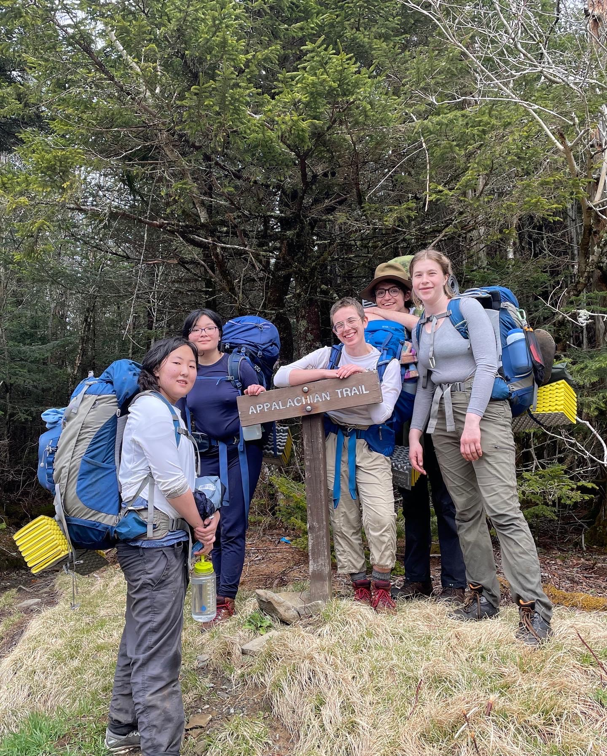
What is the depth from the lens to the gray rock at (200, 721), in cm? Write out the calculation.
Edges: (186, 723), (211, 719)
Physical size across the view ≈ 15.6 cm
Size in pixels = √((211 − 186)² + (723 − 719)²) = 25 px
Focal length ≈ 530 px
Depth = focal length × physical size / size in pixels = 530 × 15.6 / 25 = 330.7 cm
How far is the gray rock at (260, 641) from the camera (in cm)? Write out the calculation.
Edges: (242, 653), (278, 633)
Physical size across the view ≈ 29.1 cm
Size in pixels = √((278 − 242)² + (653 − 633)²) = 41 px
Depth = focal length × physical size / size in pixels = 530 × 29.1 / 41 = 376.2 cm
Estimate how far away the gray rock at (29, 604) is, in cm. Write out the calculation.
Edges: (14, 606), (41, 601)
Physical size across the view ≈ 38.6 cm
Size in pixels = √((41 − 14)² + (606 − 601)²) = 27 px
Depth = focal length × physical size / size in pixels = 530 × 38.6 / 27 = 757.7 cm
